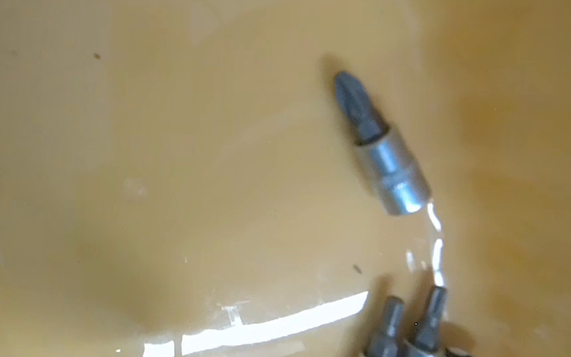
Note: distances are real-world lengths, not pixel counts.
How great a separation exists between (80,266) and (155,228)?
0.067 feet

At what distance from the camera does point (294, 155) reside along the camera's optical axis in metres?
0.11

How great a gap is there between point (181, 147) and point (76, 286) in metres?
0.04

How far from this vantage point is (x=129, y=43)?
0.297 feet

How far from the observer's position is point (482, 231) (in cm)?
11.7

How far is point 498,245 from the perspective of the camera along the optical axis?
0.376 ft

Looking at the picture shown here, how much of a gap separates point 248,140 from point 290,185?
0.58 inches

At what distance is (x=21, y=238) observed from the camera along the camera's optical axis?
0.09 meters

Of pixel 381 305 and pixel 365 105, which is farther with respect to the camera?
pixel 381 305

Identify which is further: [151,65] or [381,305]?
[381,305]

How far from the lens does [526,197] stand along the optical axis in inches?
3.99

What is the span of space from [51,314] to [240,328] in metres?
0.05

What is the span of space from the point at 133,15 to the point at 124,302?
0.06 meters

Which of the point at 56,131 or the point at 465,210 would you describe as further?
the point at 465,210

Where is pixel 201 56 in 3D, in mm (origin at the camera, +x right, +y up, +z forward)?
(-18, 24, 95)

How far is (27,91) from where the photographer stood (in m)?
0.09

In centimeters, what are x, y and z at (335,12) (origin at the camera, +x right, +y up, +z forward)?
(0.9, 3.2, 10.1)

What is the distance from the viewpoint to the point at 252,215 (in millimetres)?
108

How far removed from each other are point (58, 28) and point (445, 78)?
0.08 metres

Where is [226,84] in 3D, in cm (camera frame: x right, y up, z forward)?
(-1.4, 1.9, 9.8)

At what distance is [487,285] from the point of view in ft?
0.40
